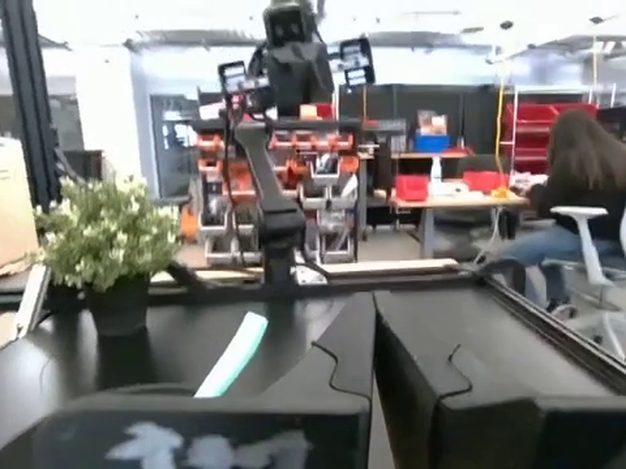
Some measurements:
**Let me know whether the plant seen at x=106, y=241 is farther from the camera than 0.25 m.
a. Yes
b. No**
a

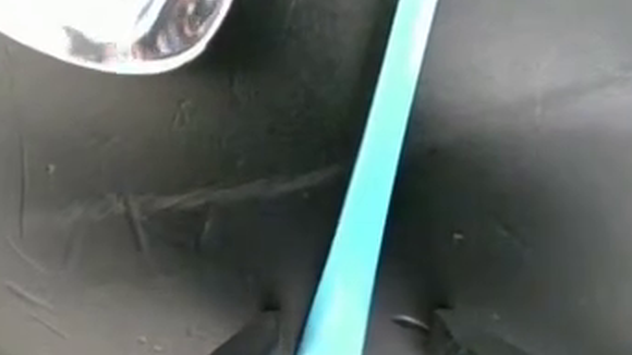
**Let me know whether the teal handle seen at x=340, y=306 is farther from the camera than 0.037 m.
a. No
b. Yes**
b

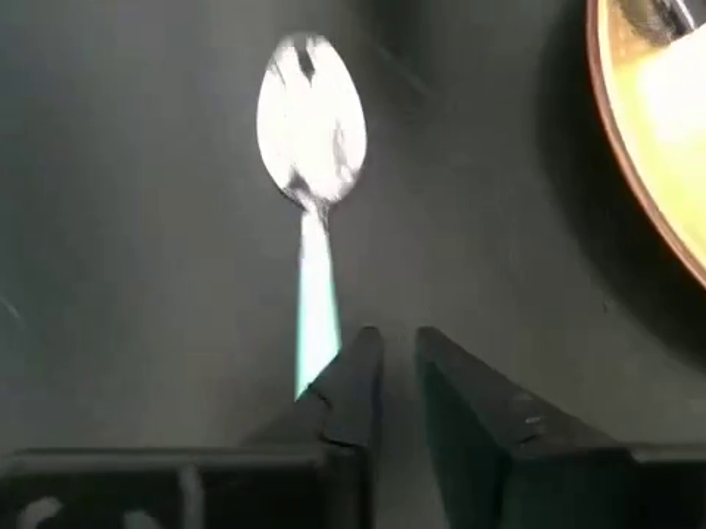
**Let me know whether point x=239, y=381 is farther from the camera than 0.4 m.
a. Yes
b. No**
b

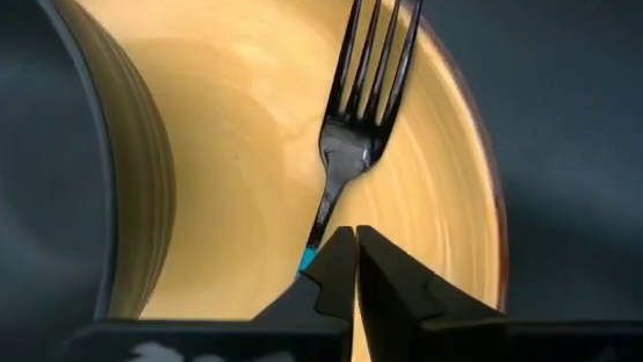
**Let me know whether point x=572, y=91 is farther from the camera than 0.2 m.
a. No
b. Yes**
a

